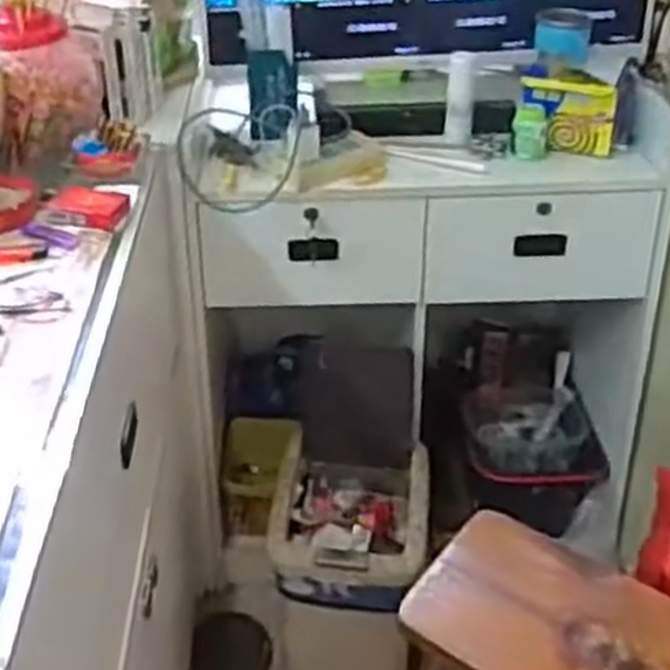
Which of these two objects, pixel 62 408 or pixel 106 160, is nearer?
pixel 62 408

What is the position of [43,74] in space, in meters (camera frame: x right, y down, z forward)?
(-0.375, -0.334, 1.162)

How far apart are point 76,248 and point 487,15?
2.649 ft

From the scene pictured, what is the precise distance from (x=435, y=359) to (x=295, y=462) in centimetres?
41.2

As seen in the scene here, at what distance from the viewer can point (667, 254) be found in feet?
4.745

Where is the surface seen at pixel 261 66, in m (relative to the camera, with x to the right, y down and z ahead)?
(-0.113, -0.415, 1.425)

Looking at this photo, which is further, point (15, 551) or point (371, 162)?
point (371, 162)

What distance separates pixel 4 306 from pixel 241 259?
0.517 meters

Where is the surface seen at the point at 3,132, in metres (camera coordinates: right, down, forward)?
(-0.418, -0.254, 1.142)

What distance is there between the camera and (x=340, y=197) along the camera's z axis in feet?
4.498

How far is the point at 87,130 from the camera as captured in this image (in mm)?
1220

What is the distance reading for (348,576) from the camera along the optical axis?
4.473ft

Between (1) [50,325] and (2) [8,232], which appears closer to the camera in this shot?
(1) [50,325]

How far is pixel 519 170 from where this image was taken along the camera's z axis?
134.7cm

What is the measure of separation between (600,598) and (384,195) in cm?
59.4

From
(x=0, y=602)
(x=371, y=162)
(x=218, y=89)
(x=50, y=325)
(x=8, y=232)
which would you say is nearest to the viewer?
(x=0, y=602)

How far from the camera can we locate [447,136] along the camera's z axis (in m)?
1.473

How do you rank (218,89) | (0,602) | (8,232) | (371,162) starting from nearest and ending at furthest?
1. (0,602)
2. (8,232)
3. (371,162)
4. (218,89)

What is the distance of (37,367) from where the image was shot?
879 millimetres

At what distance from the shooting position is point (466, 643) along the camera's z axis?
1.047m

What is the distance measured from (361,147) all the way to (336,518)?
1.888 feet

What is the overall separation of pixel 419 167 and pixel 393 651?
2.455 ft

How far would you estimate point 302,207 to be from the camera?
4.524ft
